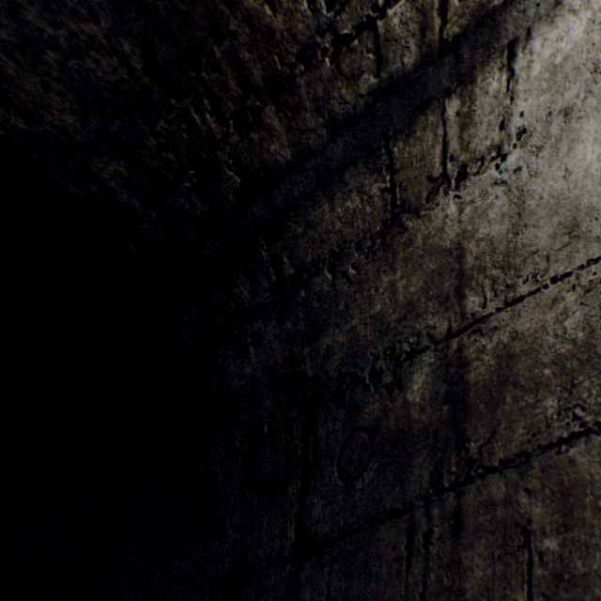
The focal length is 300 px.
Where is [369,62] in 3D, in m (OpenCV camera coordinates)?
(0.11, -0.39, 0.49)

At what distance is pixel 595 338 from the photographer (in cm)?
59

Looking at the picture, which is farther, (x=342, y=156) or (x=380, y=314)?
(x=380, y=314)

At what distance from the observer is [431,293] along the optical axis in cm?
66

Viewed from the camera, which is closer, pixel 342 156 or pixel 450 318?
pixel 342 156

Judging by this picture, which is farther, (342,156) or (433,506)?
(433,506)

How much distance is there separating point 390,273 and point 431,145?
0.84 ft

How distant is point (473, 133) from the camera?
56cm

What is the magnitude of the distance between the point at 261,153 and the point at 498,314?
0.58 m

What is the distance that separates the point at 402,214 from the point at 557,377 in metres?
0.45

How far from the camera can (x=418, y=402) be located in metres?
0.68

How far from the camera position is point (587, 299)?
594 millimetres

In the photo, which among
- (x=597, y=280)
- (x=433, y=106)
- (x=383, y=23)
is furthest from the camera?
(x=597, y=280)

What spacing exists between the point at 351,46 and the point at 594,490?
87 centimetres

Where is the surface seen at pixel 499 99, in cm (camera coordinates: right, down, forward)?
(36, -36, 54)

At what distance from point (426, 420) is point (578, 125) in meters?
0.65

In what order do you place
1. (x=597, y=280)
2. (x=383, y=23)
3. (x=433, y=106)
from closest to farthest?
(x=383, y=23) → (x=433, y=106) → (x=597, y=280)

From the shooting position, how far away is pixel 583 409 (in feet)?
1.88

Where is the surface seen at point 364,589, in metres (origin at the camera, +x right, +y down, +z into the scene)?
(0.14, 0.62, 0.64)

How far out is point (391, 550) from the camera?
65 centimetres

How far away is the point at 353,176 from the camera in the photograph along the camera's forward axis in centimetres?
59

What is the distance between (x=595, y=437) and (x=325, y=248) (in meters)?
0.62

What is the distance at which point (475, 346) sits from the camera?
25.5 inches
